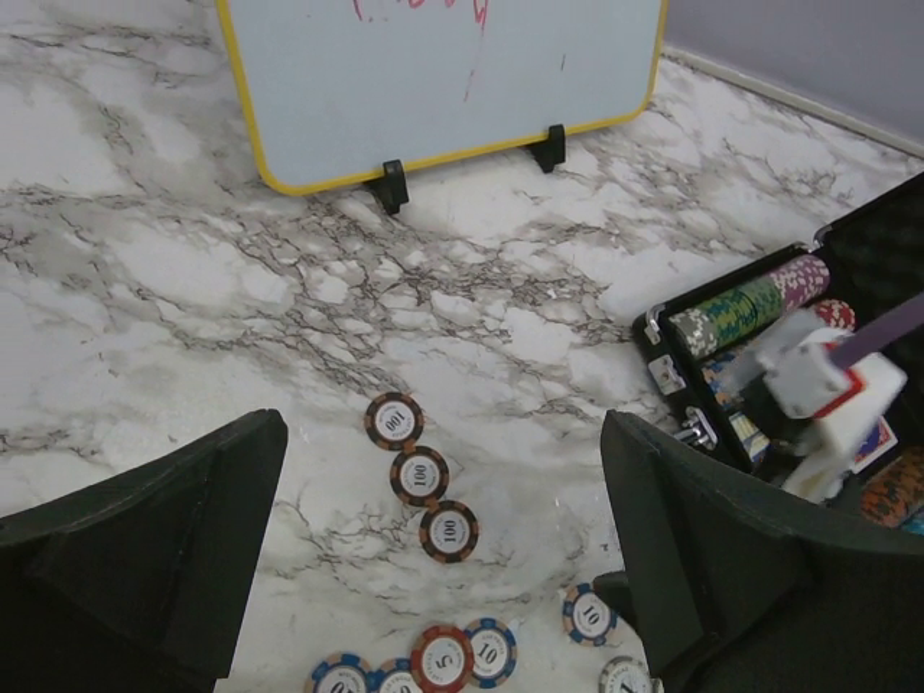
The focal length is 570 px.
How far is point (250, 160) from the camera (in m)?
0.410
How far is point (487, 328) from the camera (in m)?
0.427
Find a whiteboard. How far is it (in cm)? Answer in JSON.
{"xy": [354, 85], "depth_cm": 36.9}
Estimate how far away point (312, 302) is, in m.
0.392
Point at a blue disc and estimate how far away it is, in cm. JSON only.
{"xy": [493, 641], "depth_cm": 35.7}
